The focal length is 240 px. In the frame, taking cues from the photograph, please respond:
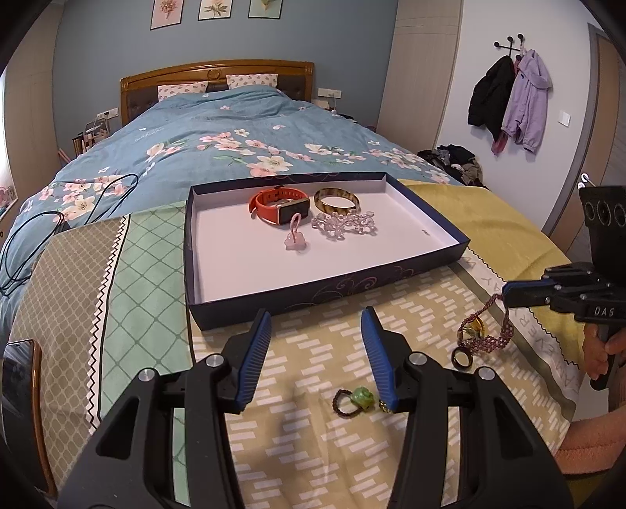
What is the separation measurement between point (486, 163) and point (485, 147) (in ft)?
0.41

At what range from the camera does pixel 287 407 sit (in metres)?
0.13

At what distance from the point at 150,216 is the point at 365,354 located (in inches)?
11.43

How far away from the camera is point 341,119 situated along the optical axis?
1320mm

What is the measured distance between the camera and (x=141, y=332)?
0.14 m

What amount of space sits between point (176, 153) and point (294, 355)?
0.63 m

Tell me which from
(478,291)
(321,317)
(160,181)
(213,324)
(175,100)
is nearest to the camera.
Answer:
(213,324)

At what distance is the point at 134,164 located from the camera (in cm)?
61.5

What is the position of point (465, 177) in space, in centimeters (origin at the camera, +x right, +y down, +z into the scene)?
(104.5, -52.3, 139.6)

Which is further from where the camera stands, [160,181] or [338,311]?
[160,181]

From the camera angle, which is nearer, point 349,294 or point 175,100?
point 349,294

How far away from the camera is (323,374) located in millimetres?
149

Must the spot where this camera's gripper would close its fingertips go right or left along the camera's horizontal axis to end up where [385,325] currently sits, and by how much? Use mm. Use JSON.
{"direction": "right", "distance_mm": 58}

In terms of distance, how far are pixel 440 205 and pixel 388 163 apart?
47.8 cm

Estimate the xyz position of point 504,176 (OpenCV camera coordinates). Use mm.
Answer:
(1339, -537, 1251)

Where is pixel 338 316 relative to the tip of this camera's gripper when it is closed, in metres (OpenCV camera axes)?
(0.018, 0.017, 0.059)

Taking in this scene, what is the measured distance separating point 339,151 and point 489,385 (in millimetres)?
906

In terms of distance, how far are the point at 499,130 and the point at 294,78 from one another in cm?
174.3

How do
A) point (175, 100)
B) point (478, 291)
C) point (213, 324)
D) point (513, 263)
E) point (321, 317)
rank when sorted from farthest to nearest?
point (175, 100)
point (513, 263)
point (478, 291)
point (321, 317)
point (213, 324)

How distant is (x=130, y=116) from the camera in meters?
1.39

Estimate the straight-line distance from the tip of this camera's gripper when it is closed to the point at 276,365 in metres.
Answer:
0.05

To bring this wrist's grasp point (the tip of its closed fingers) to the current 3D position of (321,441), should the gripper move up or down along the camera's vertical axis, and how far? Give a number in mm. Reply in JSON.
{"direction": "down", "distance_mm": 79}

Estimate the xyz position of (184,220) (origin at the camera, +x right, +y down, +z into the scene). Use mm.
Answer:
(-160, -39, 260)

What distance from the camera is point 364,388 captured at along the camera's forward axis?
138 mm

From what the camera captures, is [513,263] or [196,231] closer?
[196,231]

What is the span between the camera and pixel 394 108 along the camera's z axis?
214.1 cm

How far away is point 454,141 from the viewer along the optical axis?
1605 millimetres
